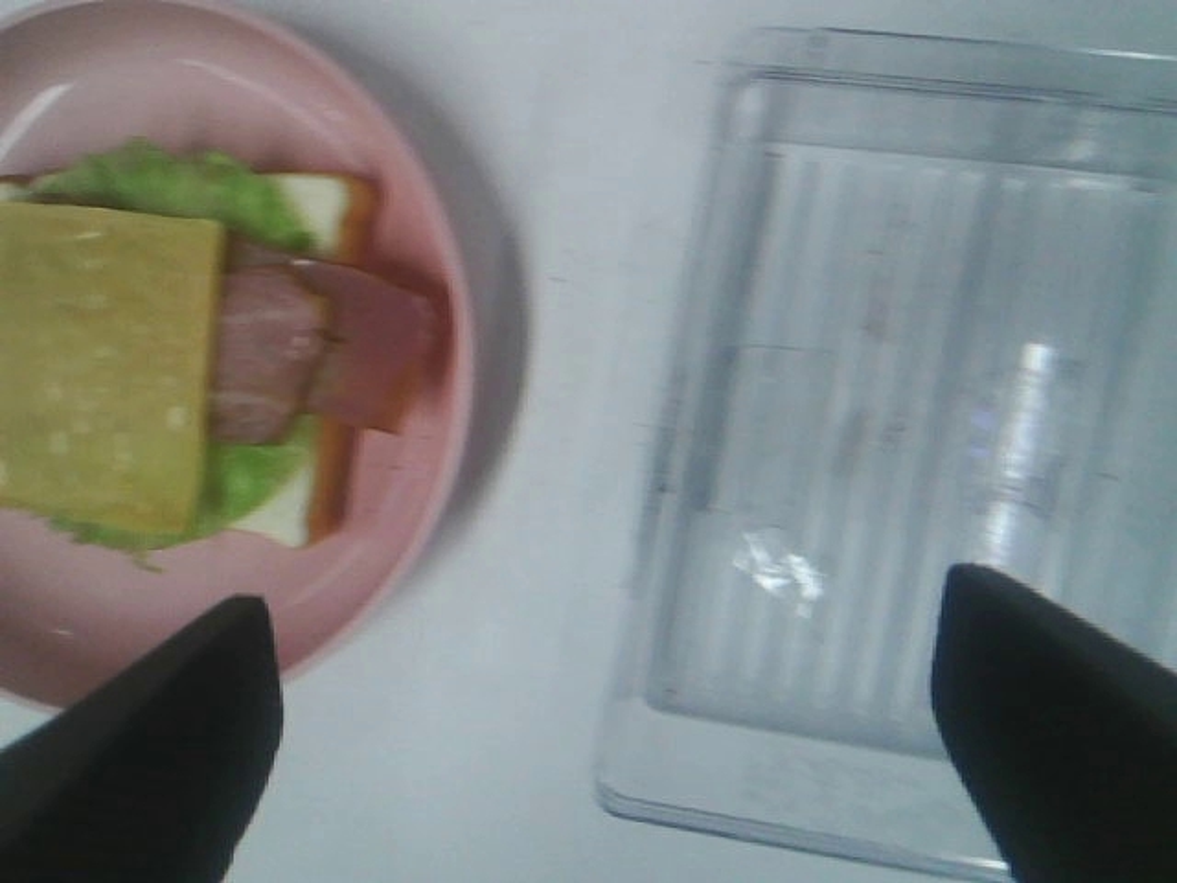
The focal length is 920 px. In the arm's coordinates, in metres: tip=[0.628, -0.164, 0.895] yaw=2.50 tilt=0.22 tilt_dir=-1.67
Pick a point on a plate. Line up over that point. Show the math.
Plate: pixel (194, 74)
Spot straight below the gripper: (637, 419)
Error right in the image ≈ -0.135 m
Error up in the image ≈ 0.100 m
Image right, in the arm's axes = (cos(yaw), sin(yaw)) = (cos(2.50), sin(2.50)) = (-0.801, 0.598)
Image up, in the arm's axes = (-sin(yaw), cos(yaw)) = (-0.598, -0.801)
Move = error right × image right + error up × image up = -0.135 × (-0.801, 0.598) + 0.100 × (-0.598, -0.801) = (0.048, -0.161) m
Target = tip + move = (0.628, -0.164) + (0.048, -0.161) = (0.676, -0.325) m
Distance to move = √(0.048² + (-0.161)²) = 0.168 m
Already lined up (within 0.02 m)? 0.168 ≥ 0.02, so no
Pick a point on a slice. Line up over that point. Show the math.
Slice: pixel (103, 390)
Spot straight below the gripper: (637, 419)
Error right in the image ≈ -0.150 m
Error up in the image ≈ 0.010 m
Image right, in the arm's axes = (cos(yaw), sin(yaw)) = (cos(2.50), sin(2.50)) = (-0.801, 0.598)
Image up, in the arm's axes = (-sin(yaw), cos(yaw)) = (-0.598, -0.801)
Move = error right × image right + error up × image up = -0.150 × (-0.801, 0.598) + 0.010 × (-0.598, -0.801) = (0.114, -0.098) m
Target = tip + move = (0.628, -0.164) + (0.114, -0.098) = (0.742, -0.262) m
Distance to move = √(0.114² + (-0.098)²) = 0.150 m
Already lined up (within 0.02 m)? 0.150 ≥ 0.02, so no
